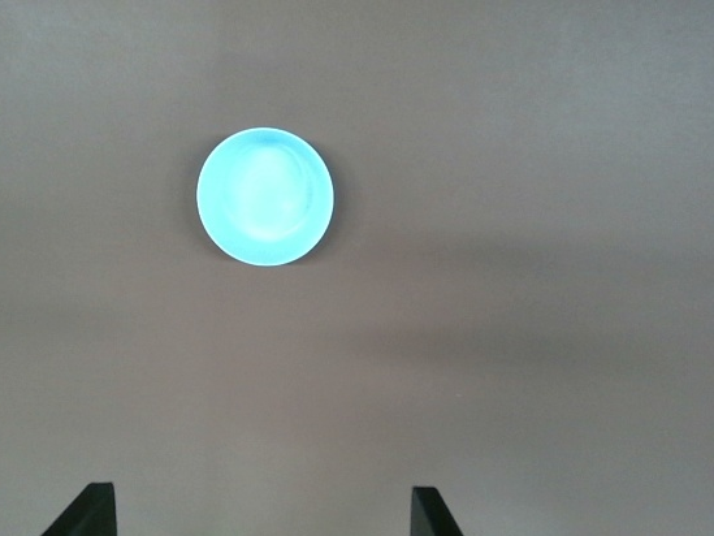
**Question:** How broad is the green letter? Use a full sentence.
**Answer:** I can't tell, because I don't see any green letter.

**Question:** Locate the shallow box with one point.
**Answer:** I can't answer that: there isn't a shallow box in the photo.

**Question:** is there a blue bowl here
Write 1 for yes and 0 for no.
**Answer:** 1

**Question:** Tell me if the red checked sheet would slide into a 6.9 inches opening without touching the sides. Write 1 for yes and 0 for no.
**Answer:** I don't see the red checked sheet anywhere in the frame.

